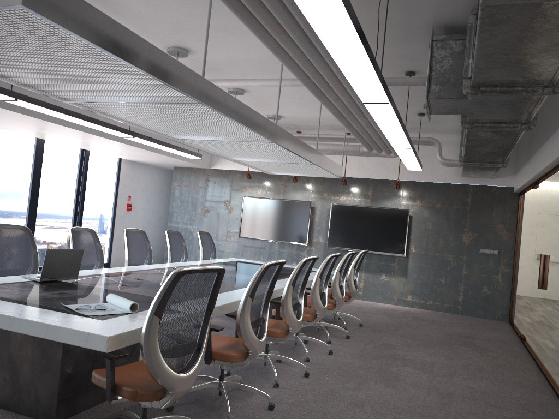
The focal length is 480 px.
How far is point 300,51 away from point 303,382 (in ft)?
9.57

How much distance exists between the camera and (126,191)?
11512 mm

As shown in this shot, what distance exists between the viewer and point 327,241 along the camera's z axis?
10.3 m

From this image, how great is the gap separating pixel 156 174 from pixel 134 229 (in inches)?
245

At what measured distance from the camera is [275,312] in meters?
4.89

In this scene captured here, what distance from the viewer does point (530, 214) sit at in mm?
7689

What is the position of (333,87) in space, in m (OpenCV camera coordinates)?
(0.52, -1.19, 4.70)

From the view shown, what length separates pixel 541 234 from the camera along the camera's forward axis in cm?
660

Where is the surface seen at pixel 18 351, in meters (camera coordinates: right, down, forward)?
(-1.75, 0.95, 3.24)

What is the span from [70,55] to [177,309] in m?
1.64

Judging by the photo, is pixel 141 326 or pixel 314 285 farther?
pixel 314 285

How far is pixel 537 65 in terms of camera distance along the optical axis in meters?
3.30

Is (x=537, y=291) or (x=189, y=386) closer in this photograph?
(x=189, y=386)

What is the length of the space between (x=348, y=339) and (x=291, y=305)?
2294 mm

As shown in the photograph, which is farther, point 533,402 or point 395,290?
point 395,290

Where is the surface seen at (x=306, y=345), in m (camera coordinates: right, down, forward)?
(0.33, 1.64, 5.84)

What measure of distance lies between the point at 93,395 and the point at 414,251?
7482 millimetres

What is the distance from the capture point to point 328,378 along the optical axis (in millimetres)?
4617

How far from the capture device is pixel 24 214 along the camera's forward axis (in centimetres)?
895

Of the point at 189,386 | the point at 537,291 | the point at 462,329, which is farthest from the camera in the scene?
the point at 462,329

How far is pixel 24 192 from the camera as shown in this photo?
891 centimetres

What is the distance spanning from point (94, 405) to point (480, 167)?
6.86 metres

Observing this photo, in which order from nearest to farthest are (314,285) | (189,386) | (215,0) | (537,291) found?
(189,386)
(215,0)
(314,285)
(537,291)
